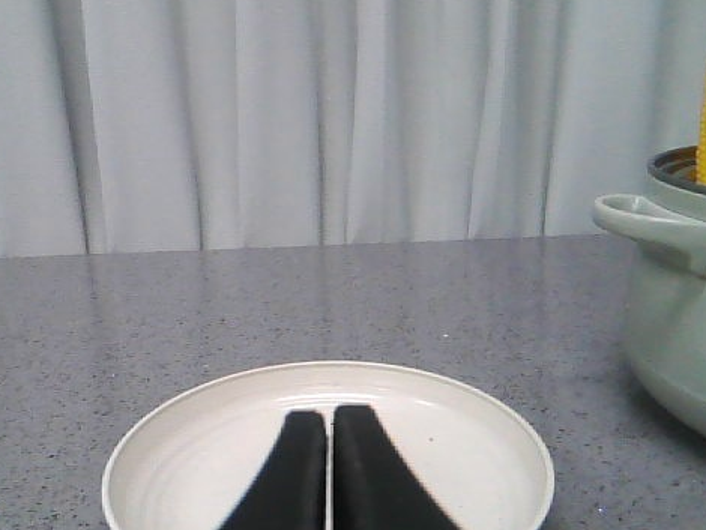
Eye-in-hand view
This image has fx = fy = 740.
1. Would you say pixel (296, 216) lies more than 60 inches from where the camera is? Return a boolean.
false
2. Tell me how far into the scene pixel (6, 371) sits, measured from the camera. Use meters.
0.494
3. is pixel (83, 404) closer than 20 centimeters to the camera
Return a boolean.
false
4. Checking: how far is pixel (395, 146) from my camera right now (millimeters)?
778
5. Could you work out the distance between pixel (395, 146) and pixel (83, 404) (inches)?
17.4
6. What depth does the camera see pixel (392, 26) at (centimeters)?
73.8
